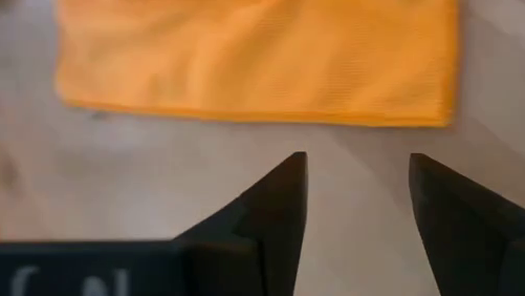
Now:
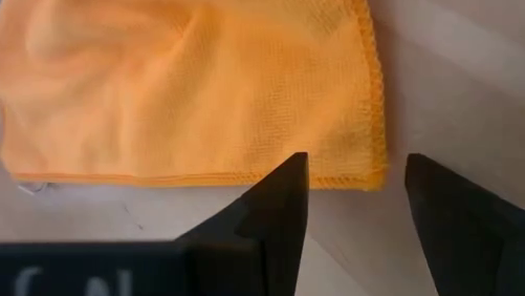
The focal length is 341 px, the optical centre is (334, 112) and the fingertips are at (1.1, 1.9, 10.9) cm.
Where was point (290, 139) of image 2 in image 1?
[366, 89]
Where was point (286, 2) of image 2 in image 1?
out of view
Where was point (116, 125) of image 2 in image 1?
[188, 64]
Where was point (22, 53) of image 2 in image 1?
out of view
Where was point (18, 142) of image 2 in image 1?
[74, 71]
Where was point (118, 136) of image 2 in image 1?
[189, 75]
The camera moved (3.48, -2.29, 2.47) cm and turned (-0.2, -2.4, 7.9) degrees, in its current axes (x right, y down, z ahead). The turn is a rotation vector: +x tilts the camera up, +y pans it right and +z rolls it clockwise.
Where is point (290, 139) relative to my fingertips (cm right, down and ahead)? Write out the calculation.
Match in image 1: (366, 89)
Lens distortion: small
Without the rotation = (366, 89) rotated by (0.2, 2.4, -7.9) degrees = (377, 83)
Parallax in x = 377 - 290 = 87 px
Pixels from centre = 377 - 334 = 43 px
Depth = (focal length × move right - pixels from centre × move ahead) / parallax = (341 × 3.48 - 43 × 2.47) / 87 = (1186.68 - 106.21) / 87 = 1080.47 / 87 = 12.4 cm
Right of the camera = (x - centre x) × depth / focal length = (290 - 334) × 12.4 / 341 = -1.6 cm
Down from the camera = (y - centre y) × depth / focal length = (139 - 112) × 12.4 / 341 = 1.0 cm
From the fingertips = (right, down, depth) - fingertips = (-1.6, 1.0, 12.4) - (1.1, 1.9, 10.9) = (-2.7, -0.9, 1.5) cm
Between the fingers? no
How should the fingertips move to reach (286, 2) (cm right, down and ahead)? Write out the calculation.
Match in image 1: out of view, so can't triangulate
Estimated depth ≈ 11.3 cm
Right of the camera = (x - centre x) × depth / focal length = (286 - 334) × 11.3 / 341 = -1.6 cm
Down from the camera = (y - centre y) × depth / focal length = (2 - 112) × 11.3 / 341 = -3.6 cm
From the fingertips = (right, down, depth) - fingertips = (-1.6, -3.6, 11.3) - (1.1, 1.9, 10.9) = (-2.7, -5.5, 0.4) cm
Between the fingers? no
